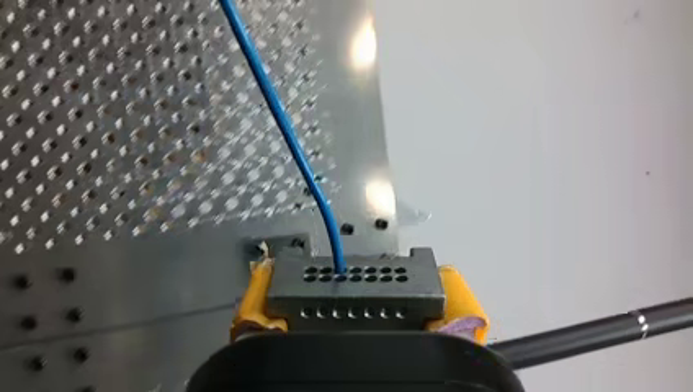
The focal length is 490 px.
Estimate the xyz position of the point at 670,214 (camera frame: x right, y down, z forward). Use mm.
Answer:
(332, 5, 508)

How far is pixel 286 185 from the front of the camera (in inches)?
15.54

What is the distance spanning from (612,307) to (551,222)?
118mm

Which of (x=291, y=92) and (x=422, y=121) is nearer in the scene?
(x=291, y=92)

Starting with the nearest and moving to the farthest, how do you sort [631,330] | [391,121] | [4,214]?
[4,214]
[391,121]
[631,330]

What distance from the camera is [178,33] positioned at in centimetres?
37.1

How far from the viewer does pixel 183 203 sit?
37.8 centimetres

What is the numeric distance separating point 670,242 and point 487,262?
0.207 metres

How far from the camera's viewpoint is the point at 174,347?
382mm

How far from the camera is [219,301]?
15.26 inches

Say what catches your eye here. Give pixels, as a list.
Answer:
- connector [352, 286]

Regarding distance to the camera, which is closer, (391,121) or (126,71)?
(126,71)

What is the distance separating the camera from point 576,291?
0.490 meters

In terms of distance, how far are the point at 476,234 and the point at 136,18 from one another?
0.334 meters

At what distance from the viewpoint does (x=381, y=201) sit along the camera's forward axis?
412 millimetres

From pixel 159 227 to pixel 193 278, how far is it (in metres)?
0.047

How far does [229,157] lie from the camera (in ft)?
1.260

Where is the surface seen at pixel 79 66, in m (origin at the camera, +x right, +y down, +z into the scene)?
(-0.195, -0.104, 0.358)
